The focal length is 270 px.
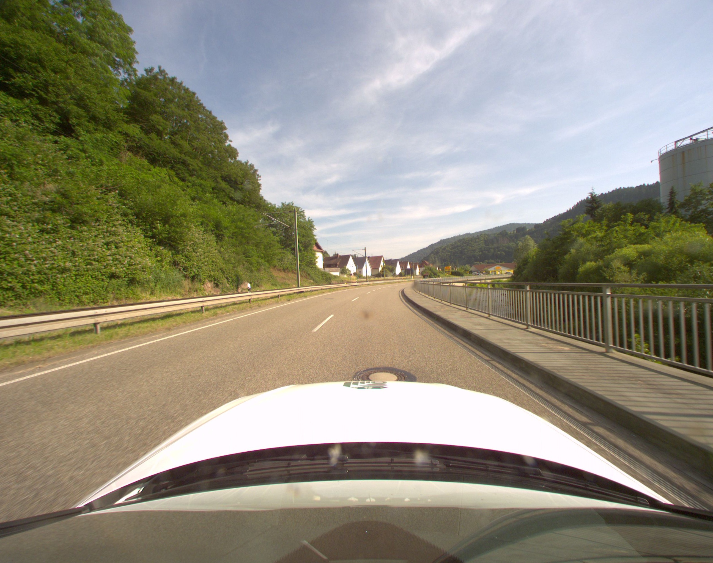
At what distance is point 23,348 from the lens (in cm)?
496

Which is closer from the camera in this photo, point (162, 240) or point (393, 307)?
point (393, 307)

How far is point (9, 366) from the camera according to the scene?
173 inches

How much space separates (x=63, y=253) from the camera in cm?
1279

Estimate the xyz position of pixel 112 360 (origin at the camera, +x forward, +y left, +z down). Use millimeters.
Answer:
(5053, 4724, 1509)

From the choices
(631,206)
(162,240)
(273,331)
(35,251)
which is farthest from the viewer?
(631,206)

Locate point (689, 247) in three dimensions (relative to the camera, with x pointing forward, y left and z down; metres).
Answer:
(20.18, -24.82, -2.43)

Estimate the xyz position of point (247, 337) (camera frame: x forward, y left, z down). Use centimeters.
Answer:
(711, 304, 151)

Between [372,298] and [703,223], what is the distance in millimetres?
31564

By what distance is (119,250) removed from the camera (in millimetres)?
15232

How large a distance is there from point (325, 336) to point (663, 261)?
2735cm

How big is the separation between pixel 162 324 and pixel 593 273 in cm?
3468

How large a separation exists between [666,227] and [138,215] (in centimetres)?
4607

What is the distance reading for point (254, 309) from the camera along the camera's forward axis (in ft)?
44.3

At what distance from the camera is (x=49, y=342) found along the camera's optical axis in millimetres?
5457

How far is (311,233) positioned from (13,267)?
45.3 meters

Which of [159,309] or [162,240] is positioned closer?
[159,309]

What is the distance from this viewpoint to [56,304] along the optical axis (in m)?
12.1

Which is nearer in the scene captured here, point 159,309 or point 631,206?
point 159,309

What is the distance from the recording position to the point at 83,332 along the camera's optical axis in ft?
21.6

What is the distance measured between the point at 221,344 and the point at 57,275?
12.3m

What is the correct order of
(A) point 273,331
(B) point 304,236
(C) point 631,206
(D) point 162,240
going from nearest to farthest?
(A) point 273,331
(D) point 162,240
(C) point 631,206
(B) point 304,236

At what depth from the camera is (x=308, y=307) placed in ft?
49.0
